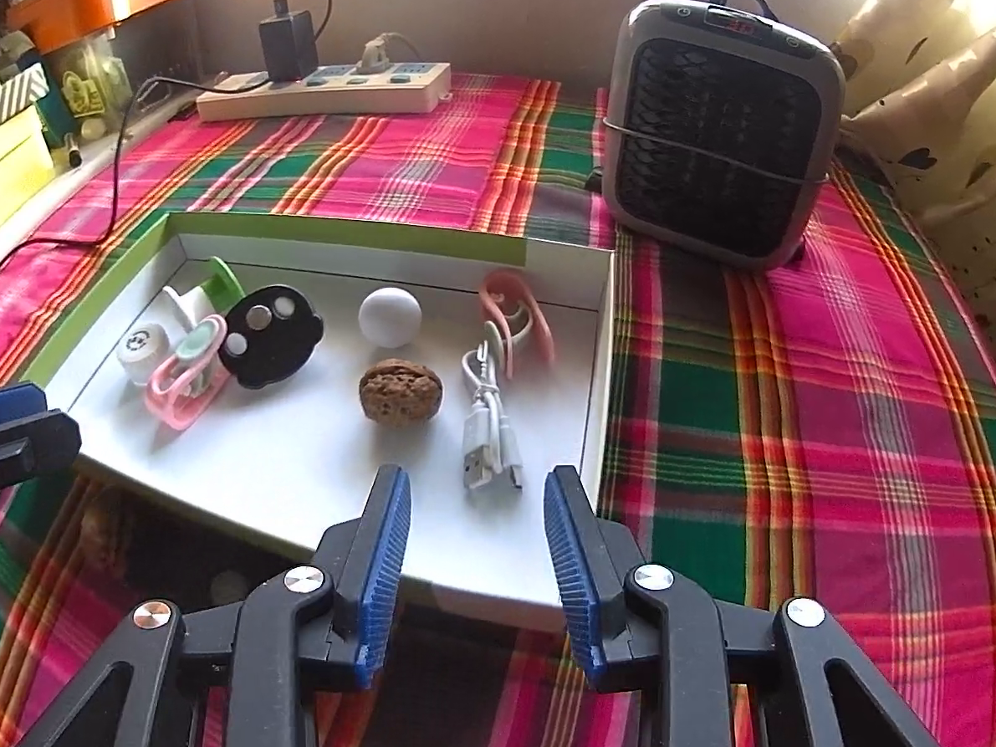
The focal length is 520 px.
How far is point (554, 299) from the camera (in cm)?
22.7
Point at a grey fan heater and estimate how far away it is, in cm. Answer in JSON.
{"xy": [719, 141], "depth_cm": 20.6}
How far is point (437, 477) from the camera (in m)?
0.18
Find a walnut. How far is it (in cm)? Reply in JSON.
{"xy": [401, 392], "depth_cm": 17.4}
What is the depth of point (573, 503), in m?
0.10
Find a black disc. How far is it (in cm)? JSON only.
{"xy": [272, 334], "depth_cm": 20.0}
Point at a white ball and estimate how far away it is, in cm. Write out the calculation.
Position in the image: (390, 315)
Opposite edges: (360, 330), (419, 305)
Size in pixels = √((419 − 360)² + (330 − 305)²) = 64 px
Real size ≈ 2.6 cm
Distance from the camera = focal length × real size / size in pixels = 520 × 2.6 / 64 = 21.1 cm
